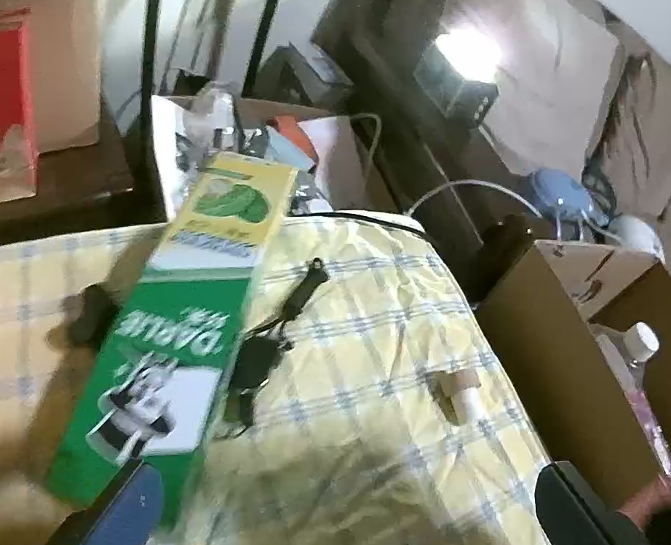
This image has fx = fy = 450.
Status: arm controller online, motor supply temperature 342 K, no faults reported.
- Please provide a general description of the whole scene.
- The scene shows a cluttered indoor area with a yellow and white plaid cloth in the foreground, on which several items rest, including a carton with a printed figure in a top hat. Cardboard boxes filled with assorted items stand around the cloth. A bright light shines in the background, and the gripper's tips are visible at the lower edge.
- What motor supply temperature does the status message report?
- The reported motor supply temperature is 342 K.
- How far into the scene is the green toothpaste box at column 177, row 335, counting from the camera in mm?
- 183 millimeters
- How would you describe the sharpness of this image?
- Somewhat blurry and soft.
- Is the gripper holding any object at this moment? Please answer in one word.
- No
